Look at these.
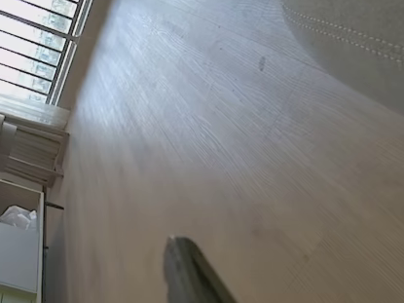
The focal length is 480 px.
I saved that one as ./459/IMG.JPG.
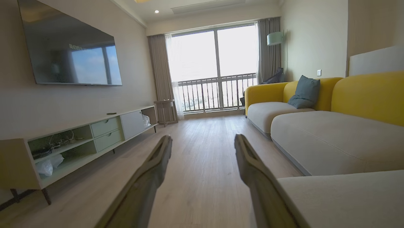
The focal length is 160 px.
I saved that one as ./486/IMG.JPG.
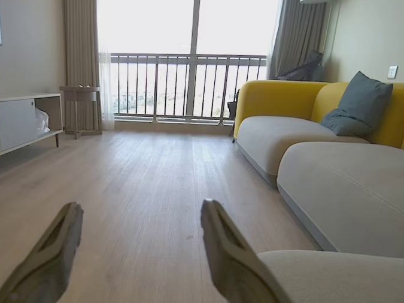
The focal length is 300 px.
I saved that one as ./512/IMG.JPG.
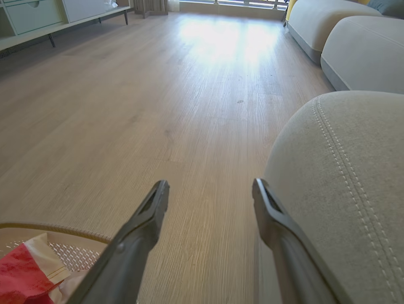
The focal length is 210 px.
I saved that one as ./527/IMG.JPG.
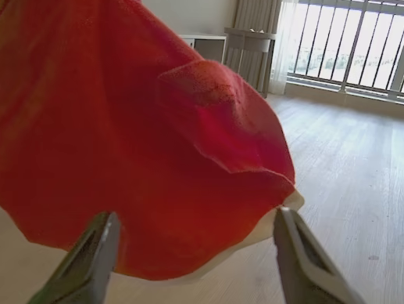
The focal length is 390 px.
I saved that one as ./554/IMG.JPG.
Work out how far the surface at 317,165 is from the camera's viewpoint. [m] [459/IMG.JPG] 0.90 metres
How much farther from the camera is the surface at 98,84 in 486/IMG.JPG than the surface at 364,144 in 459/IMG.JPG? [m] 1.07 metres
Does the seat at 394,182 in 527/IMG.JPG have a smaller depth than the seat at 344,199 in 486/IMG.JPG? yes
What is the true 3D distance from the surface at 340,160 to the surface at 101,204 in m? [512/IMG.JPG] 1.05 metres
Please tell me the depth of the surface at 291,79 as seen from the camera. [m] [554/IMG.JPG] 3.51 metres
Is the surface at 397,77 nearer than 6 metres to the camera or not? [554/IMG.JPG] yes
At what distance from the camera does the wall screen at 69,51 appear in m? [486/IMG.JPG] 1.55 metres
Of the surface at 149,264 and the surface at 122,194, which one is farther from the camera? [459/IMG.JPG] the surface at 122,194
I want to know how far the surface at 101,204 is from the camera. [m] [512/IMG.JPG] 1.43 metres
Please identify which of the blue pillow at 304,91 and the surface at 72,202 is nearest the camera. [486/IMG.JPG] the surface at 72,202
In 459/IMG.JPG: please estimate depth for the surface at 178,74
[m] 1.63 metres
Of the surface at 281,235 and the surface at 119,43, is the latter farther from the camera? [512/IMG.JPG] yes
